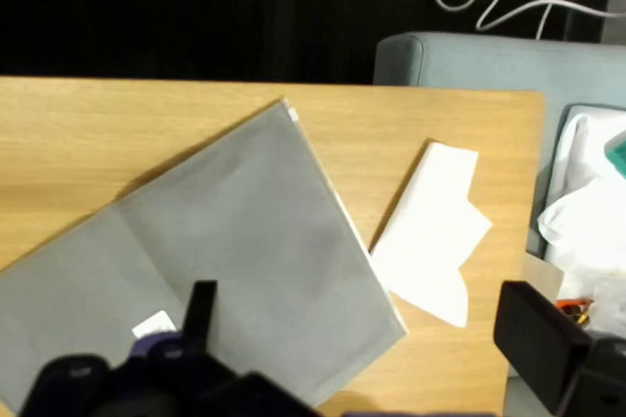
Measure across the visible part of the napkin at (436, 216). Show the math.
Real size ≈ 15.5 cm
Edge pixels: (414, 305), (454, 148)
Size in the image = √((454 - 414)² + (305 - 148)²) = 162 px
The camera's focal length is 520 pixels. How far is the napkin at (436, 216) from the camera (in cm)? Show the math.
Depth = focal length × real size / size in the image = 520 × 15.5 / 162 = 49.8 cm
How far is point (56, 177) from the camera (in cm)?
41.2
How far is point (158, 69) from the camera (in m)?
1.099
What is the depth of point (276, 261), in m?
0.464
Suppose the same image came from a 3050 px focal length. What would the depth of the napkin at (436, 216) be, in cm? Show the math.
Depth = focal length × real size / size in the image = 3050 × 15.5 / 162 = 291.8 cm
